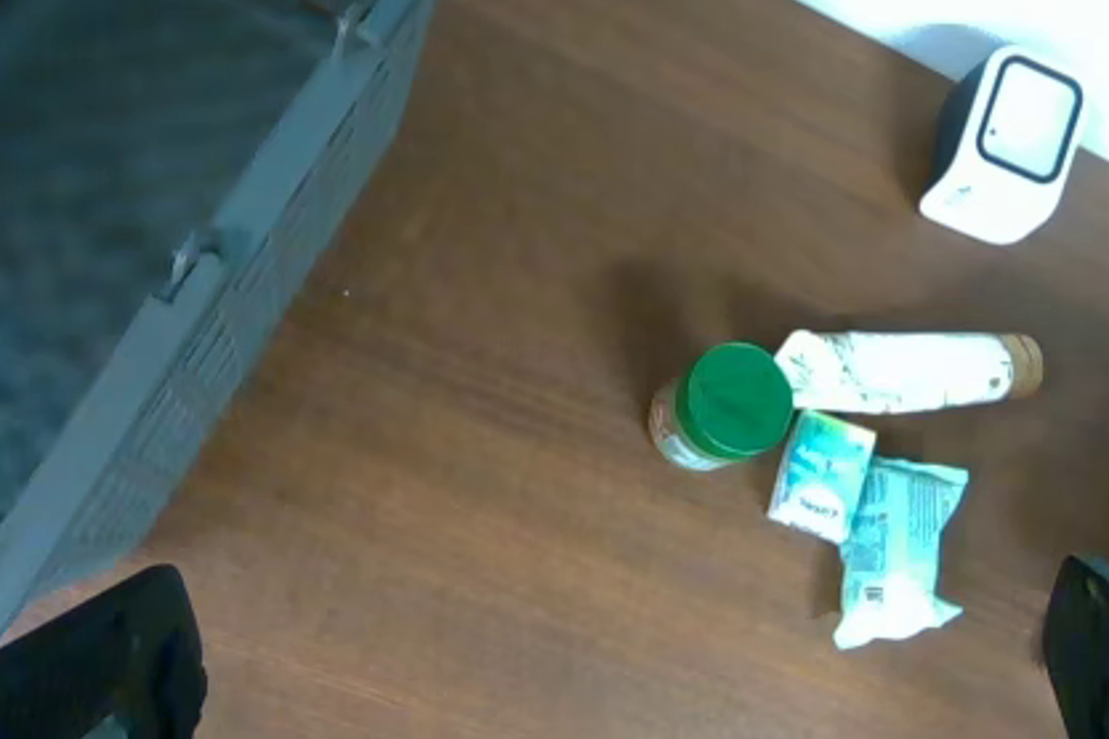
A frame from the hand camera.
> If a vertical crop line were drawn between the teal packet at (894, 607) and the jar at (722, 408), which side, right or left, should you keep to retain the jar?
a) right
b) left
b)
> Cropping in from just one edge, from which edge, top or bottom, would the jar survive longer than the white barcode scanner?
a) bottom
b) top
b)
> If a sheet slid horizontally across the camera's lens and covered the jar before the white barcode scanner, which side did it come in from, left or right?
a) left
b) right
a)
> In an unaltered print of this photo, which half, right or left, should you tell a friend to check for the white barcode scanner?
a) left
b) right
b)
